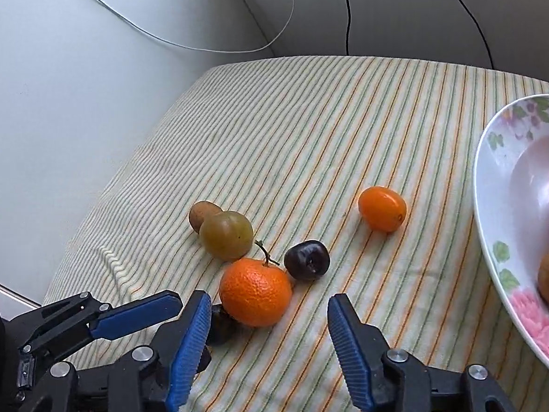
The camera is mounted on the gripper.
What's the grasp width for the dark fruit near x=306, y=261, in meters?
0.023 meters.
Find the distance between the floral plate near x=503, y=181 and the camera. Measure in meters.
0.110 meters.
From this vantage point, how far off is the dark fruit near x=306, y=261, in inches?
5.8 inches.
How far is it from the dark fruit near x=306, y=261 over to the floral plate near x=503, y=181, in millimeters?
117 millimeters.
